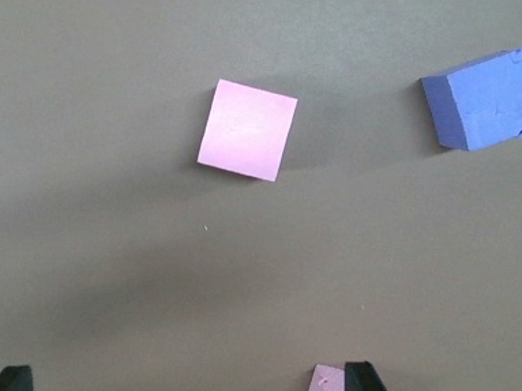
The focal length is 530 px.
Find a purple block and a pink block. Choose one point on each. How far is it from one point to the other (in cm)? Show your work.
Purple block: at (484, 101), depth ≈ 37.4 cm
Pink block: at (251, 120), depth ≈ 38.1 cm
Gap in the image plane ≈ 16.6 cm
Depth gap = 38.1 - 37.4 = 0.7 cm
Distance = √(gap in the image plane² + depth gap²) = √(16.6² + 0.7²) = 16.6 cm
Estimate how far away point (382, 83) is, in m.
0.432
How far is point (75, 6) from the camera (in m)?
0.431
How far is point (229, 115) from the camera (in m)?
0.381
